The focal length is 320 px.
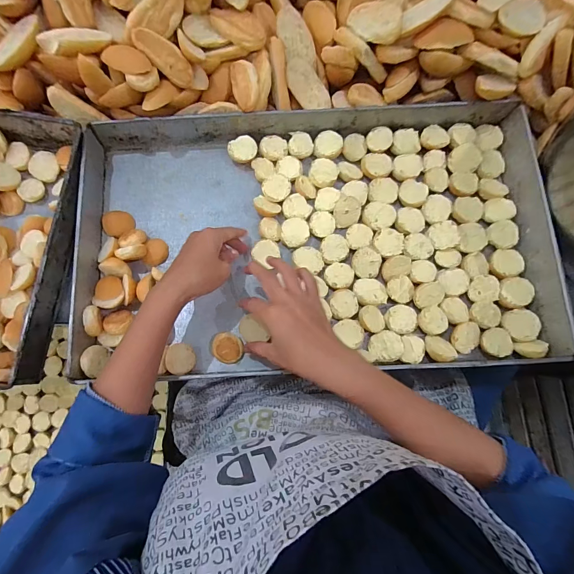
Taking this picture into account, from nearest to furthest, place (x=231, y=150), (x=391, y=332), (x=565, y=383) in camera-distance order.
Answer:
(x=391, y=332)
(x=231, y=150)
(x=565, y=383)

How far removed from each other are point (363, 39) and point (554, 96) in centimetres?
28.3

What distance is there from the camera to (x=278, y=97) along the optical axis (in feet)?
1.576

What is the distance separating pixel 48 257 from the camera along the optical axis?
1.244 ft

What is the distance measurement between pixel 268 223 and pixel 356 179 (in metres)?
0.149

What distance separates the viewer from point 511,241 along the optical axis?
495 mm

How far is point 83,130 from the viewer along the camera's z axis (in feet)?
1.416

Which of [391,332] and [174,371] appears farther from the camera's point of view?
[391,332]

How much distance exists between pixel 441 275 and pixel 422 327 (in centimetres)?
8.2

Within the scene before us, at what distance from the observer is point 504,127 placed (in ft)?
1.745

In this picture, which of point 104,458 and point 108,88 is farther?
point 108,88

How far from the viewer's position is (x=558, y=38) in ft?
1.591

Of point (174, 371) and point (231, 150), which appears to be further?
point (231, 150)

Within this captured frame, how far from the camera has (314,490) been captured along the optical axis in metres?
0.169

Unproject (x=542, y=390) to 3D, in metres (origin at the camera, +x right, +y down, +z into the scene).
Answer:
(0.600, 0.255, 0.817)

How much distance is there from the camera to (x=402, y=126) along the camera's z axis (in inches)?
20.57

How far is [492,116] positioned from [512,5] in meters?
0.120

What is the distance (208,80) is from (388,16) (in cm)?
24.1

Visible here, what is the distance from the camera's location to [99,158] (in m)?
0.462

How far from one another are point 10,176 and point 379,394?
0.574m

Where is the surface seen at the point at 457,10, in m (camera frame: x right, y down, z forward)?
(0.204, -0.338, 0.459)

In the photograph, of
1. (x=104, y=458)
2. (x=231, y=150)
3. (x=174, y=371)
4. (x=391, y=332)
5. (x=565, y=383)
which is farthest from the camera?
(x=565, y=383)

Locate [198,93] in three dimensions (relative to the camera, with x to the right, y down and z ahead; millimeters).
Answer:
(-132, -274, 474)
